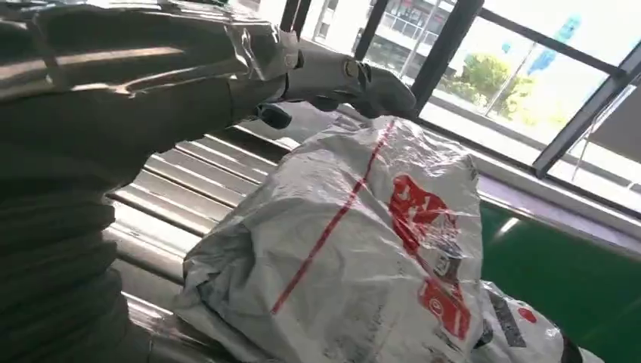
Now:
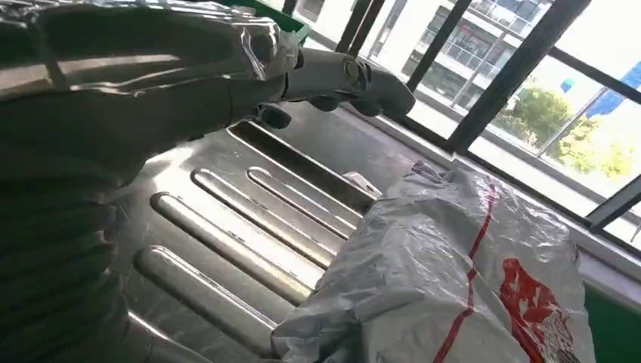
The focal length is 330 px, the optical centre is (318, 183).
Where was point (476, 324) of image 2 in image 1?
[353, 218]
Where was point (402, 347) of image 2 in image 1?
[284, 241]
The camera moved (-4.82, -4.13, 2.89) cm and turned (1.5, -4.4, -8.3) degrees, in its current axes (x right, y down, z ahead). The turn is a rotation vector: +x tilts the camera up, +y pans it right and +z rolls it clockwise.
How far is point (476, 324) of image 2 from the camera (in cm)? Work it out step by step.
Match in image 1: (353, 218)
Lens distortion: small
Without the rotation = (353, 218) rotated by (-1.5, 4.4, 8.3) degrees = (373, 234)
Parallax in x = 373 - 476 = -103 px
Pixels from centre = 373 - 318 = 55 px
Depth = (focal length * move right - pixels from centre * move ahead) / parallax = (330 * (-4.82) - 55 * 2.89) / (-103) = (-1590.6 - 158.95) / (-103) = -1749.55 / (-103) = 17.0 cm
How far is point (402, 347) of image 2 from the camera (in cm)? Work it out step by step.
Match in image 1: (284, 241)
Lens distortion: small
Without the rotation = (284, 241) rotated by (-1.5, 4.4, 8.3) degrees = (301, 246)
Parallax in x = 301 - 402 = -101 px
Pixels from centre = 301 - 318 = -17 px
Depth = (focal length * move right - pixels from centre * move ahead) / parallax = (330 * (-4.82) - (-17) * 2.89) / (-101) = (-1590.6 - (-49.13)) / (-101) = -1541.47 / (-101) = 15.3 cm
